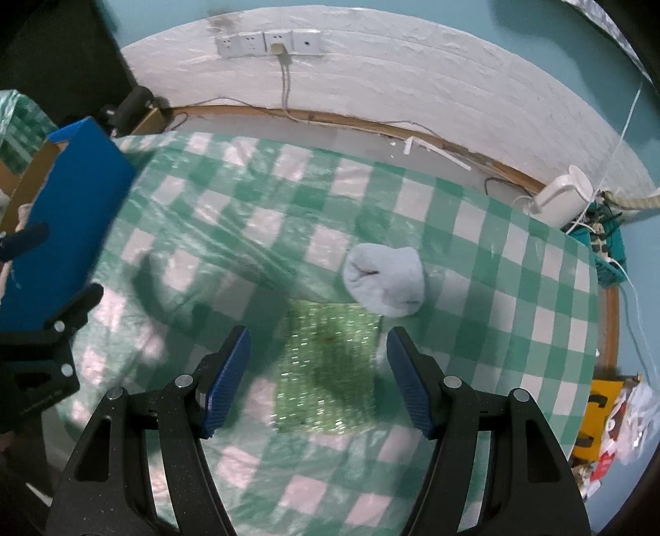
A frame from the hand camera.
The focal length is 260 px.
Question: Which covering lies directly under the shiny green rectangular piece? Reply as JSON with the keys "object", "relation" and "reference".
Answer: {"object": "checked tablecloth", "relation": "under", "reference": "shiny green rectangular piece"}

Question: Say the depth of the green sparkly sponge cloth @ x=326, y=367. (in centimeters) Leave out the unit.
Answer: 18.7

Question: how far is the green sparkly sponge cloth @ x=326, y=367 from the checked tablecloth @ x=256, y=231 in real life
(in centimeters) Leave out the unit.
Answer: 12.9

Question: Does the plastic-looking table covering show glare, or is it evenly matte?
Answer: It shows some glare

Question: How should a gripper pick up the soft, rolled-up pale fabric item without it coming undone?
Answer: Pinch it gently around the middle

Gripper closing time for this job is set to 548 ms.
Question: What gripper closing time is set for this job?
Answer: 548 ms

Question: will need to grip the rolled pale blue sock @ x=386, y=280, how wide is it
(in centimeters) Leave out the unit.
Answer: 6.0

